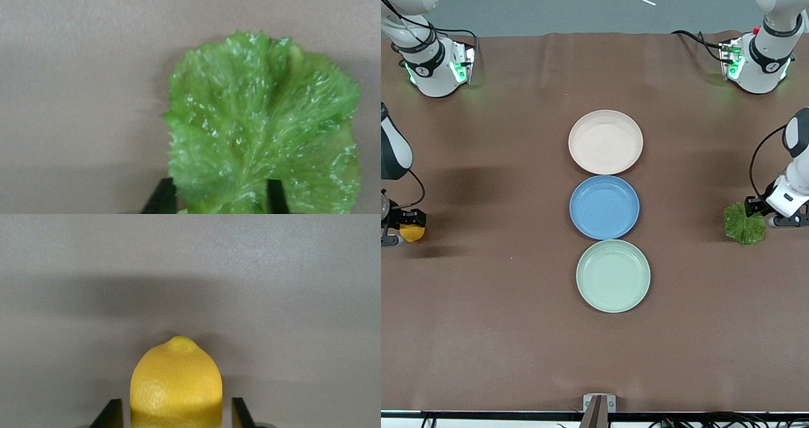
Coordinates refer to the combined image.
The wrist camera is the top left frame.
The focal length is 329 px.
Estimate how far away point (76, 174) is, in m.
0.184
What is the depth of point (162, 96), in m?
0.184
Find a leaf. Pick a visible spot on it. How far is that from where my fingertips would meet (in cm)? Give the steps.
Where the fingertips would meet: pixel (219, 208), depth: about 16.4 cm
Leaf: pixel (259, 149), depth: about 18.3 cm
Forward = object depth - fingertip depth = 18.3 - 16.4 = 1.9 cm
Right of the fingertips: about 2.1 cm
Down from the fingertips: about -2.6 cm
Total distance = sqrt(forward^2 + right^2 + down^2) = sqrt(1.9^2 + 2.1^2 + (-2.6)^2) = 3.8 cm
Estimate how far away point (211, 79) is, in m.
0.171
